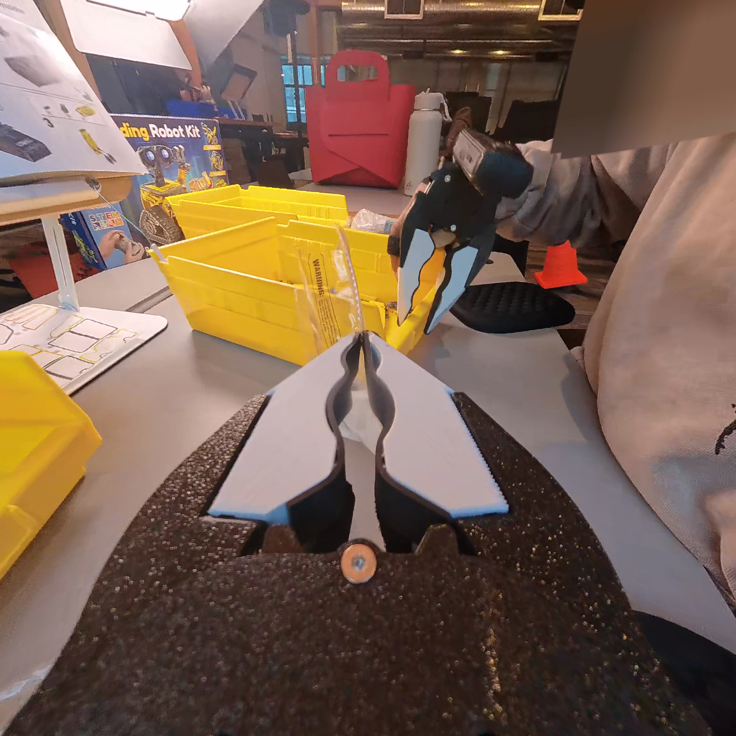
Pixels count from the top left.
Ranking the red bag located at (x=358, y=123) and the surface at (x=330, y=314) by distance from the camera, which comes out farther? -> The red bag located at (x=358, y=123) is deeper.
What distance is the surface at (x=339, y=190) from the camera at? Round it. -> The camera is 102 centimeters from the surface at (x=339, y=190).
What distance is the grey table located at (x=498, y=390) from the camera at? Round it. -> The grey table located at (x=498, y=390) sits about 33 centimeters away.
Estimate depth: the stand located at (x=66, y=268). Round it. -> The camera is 36 centimeters from the stand located at (x=66, y=268).
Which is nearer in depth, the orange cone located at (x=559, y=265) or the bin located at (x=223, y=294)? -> That would be the bin.
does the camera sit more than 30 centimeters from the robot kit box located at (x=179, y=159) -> Yes
